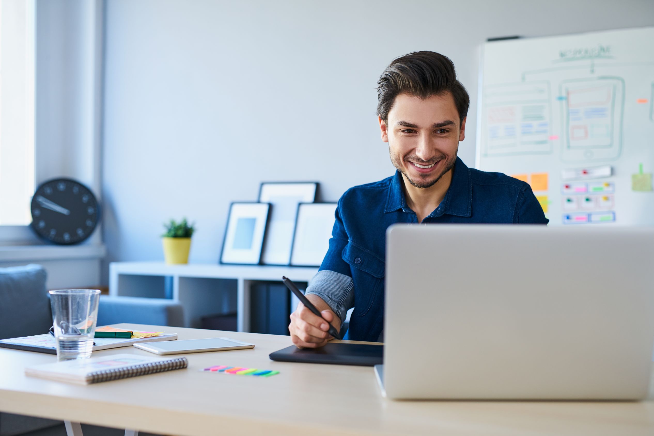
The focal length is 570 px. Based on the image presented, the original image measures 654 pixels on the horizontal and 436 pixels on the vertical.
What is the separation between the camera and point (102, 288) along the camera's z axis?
10.6 feet

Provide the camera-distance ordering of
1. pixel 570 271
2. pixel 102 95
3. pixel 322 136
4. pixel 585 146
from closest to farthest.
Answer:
pixel 570 271 → pixel 585 146 → pixel 322 136 → pixel 102 95

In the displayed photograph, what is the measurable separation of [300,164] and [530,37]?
1246 millimetres

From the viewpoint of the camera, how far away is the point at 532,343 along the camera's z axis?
0.71 m

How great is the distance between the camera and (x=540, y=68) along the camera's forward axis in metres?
2.49

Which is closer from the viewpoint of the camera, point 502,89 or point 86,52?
point 502,89

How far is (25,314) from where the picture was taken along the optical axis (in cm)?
211

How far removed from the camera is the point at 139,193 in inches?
131

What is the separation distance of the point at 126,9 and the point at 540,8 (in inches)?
91.4

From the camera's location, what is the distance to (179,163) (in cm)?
322

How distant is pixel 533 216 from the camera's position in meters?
1.41

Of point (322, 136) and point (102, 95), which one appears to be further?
point (102, 95)

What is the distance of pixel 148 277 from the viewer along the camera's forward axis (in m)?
3.06

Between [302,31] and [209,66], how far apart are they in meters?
0.58

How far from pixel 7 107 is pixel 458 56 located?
238 centimetres

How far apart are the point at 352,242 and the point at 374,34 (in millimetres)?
1714

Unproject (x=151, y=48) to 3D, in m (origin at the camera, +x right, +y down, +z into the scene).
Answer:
(-1.02, -0.98, 3.30)

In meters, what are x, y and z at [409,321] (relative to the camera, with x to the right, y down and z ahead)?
(0.10, 0.13, 0.71)

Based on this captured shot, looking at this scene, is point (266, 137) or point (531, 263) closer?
point (531, 263)

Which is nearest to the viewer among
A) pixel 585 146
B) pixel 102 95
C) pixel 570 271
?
pixel 570 271

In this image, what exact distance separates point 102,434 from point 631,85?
246 cm

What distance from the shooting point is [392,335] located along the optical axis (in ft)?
2.32

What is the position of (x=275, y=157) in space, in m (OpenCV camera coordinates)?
(-0.27, -0.32, 3.00)
